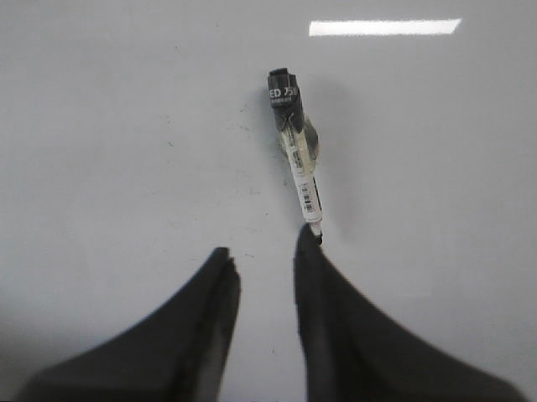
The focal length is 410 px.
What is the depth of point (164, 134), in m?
0.309
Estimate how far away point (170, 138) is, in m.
0.310
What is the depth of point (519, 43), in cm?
28.3
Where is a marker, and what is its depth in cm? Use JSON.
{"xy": [299, 140], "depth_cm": 28.3}
